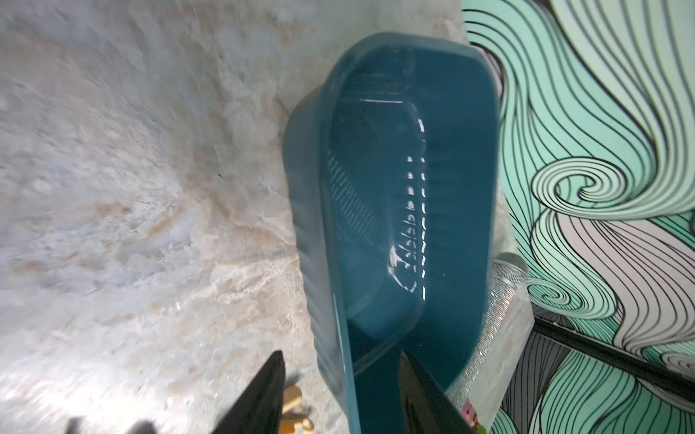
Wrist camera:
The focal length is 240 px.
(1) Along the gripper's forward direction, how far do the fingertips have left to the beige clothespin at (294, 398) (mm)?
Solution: Around 45 millimeters to go.
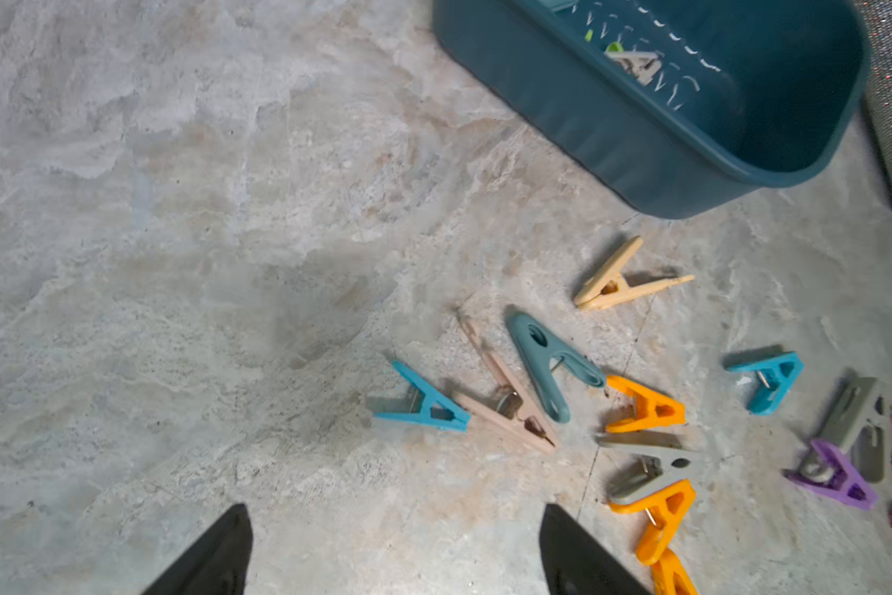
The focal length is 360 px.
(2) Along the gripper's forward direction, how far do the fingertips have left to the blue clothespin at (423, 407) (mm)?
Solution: Around 78 millimeters to go.
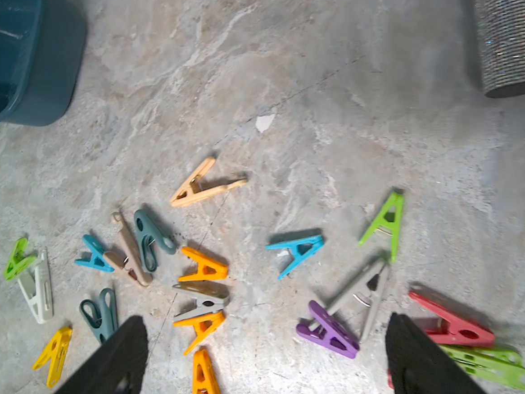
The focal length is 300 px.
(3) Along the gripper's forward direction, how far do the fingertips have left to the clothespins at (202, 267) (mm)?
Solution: Around 144 millimeters to go.
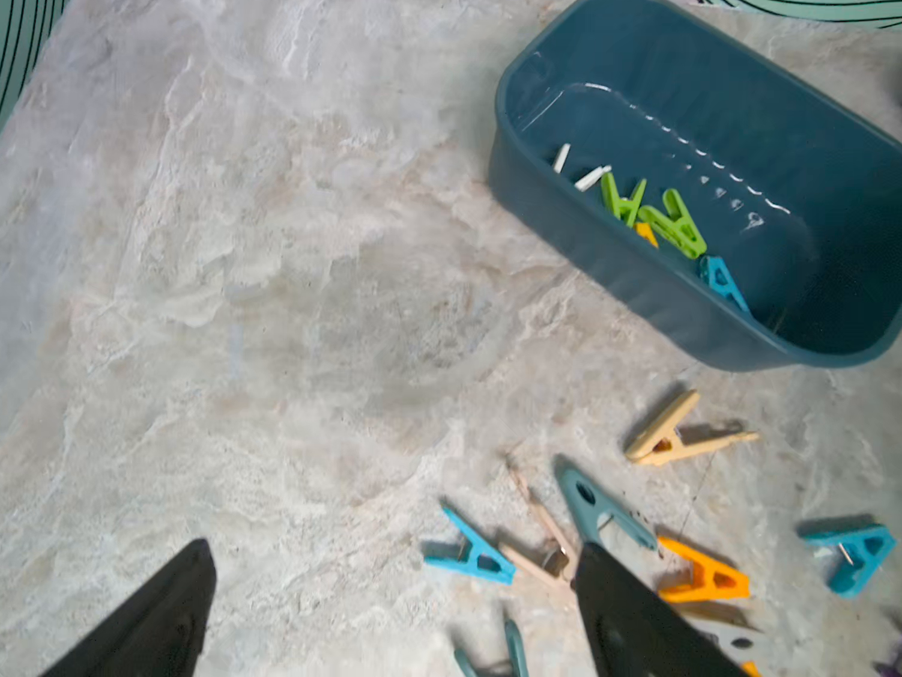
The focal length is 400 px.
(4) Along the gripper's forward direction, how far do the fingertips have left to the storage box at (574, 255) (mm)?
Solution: Around 196 millimeters to go.
